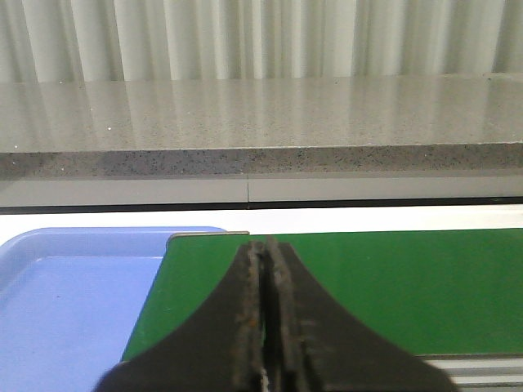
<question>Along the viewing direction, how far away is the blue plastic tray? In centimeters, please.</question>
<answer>40.5</answer>
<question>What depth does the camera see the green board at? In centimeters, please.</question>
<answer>29.9</answer>
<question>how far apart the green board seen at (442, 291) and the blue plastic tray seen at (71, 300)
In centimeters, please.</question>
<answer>34.4</answer>
